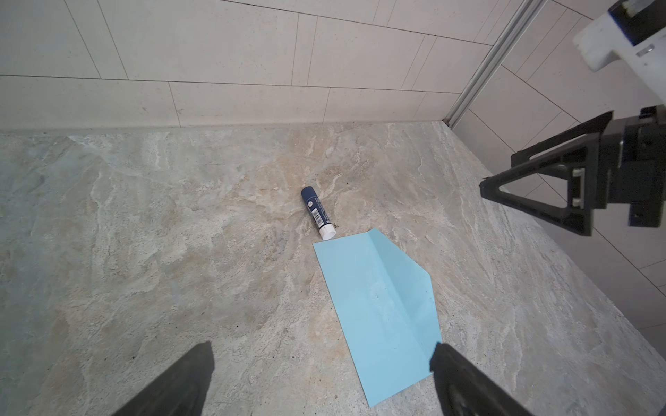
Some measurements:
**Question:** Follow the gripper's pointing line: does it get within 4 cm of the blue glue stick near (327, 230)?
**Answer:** no

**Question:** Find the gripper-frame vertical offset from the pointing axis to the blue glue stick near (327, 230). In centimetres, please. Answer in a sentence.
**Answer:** The gripper's vertical error to the blue glue stick near (327, 230), expressed in its own frame, is 9.8 cm down.

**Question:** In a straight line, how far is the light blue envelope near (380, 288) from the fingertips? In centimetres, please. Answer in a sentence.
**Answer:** It measures 29.9 cm.

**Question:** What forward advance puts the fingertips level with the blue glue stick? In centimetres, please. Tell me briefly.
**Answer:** 27.6 cm or so.

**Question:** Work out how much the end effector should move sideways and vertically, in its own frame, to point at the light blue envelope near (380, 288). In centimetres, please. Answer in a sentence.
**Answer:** You'd move 9.8 cm to the right and 16.9 cm down.

